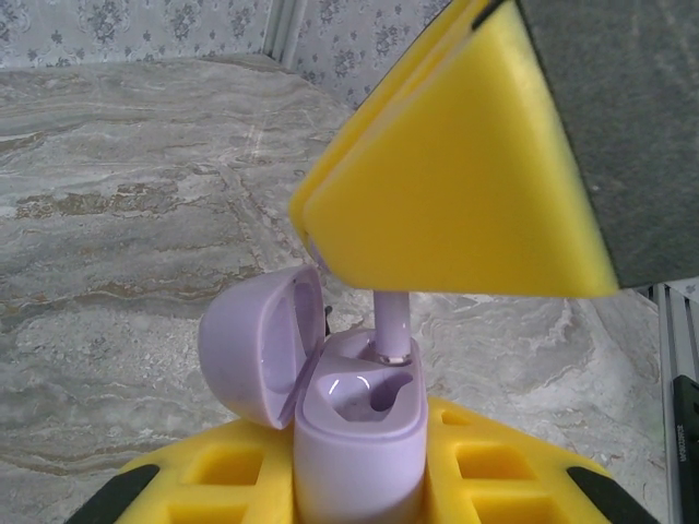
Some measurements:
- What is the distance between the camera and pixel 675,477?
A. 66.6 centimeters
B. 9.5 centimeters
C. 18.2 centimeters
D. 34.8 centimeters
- D. 34.8 centimeters
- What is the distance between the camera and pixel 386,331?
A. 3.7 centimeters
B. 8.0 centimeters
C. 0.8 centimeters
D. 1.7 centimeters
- B. 8.0 centimeters
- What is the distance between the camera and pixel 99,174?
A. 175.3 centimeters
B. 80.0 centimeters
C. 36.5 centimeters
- C. 36.5 centimeters
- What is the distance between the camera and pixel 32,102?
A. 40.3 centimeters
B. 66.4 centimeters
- A. 40.3 centimeters
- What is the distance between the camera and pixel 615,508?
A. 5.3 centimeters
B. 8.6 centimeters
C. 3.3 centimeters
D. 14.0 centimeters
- A. 5.3 centimeters
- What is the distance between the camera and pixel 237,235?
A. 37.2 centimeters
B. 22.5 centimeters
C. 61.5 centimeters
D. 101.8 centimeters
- A. 37.2 centimeters
